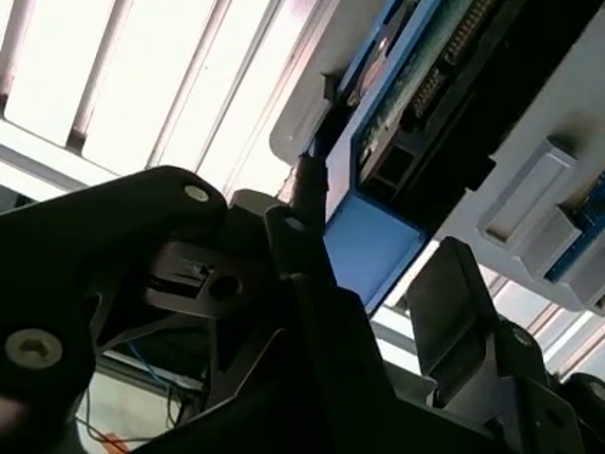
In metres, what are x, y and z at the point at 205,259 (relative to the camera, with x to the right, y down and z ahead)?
(-0.017, 0.006, 0.101)

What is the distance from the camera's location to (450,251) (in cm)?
14.2

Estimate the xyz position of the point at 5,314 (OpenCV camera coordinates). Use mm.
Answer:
(-36, 11, 70)

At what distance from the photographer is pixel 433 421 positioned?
8.2cm

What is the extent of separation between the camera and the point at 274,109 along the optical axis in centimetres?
28.4

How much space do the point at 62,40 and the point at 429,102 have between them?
0.214m

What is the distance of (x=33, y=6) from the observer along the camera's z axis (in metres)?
0.269

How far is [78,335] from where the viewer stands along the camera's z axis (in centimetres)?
7.1

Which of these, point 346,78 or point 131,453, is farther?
point 346,78

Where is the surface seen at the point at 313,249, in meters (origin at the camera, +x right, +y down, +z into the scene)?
(0.002, 0.005, 0.109)

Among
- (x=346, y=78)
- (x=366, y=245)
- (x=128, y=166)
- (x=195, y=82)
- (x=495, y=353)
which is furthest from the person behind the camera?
(x=128, y=166)

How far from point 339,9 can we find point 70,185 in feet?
0.547

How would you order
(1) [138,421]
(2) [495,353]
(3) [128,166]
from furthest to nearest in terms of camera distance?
1. (1) [138,421]
2. (3) [128,166]
3. (2) [495,353]

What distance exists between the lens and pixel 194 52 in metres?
0.274

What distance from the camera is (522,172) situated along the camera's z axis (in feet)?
0.915

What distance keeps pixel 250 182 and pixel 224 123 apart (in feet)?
0.109

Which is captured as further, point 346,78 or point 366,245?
point 346,78

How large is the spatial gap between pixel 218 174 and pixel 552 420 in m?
0.238

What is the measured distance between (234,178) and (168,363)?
1.171 metres

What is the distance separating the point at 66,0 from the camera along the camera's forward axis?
26.7cm

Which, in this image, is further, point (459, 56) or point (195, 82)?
point (195, 82)

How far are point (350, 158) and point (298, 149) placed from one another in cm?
13.1

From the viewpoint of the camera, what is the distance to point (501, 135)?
0.125 meters
